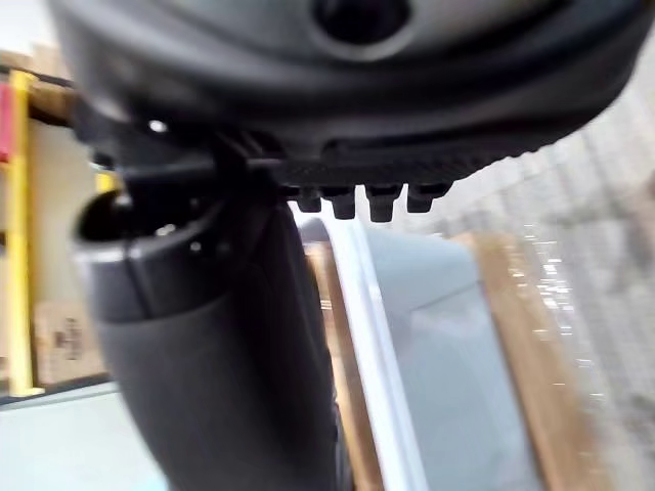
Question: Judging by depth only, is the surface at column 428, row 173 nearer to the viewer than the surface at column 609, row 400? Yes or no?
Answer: yes

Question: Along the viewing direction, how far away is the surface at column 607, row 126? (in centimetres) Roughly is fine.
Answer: approx. 52 centimetres

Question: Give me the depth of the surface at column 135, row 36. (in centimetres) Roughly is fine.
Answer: approx. 4 centimetres

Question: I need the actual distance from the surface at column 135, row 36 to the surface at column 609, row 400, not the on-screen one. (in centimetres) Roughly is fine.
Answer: approx. 79 centimetres

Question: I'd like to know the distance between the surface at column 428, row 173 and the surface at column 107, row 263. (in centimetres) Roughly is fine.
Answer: approx. 6 centimetres

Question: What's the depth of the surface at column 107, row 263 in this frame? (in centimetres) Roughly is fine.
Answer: approx. 5 centimetres

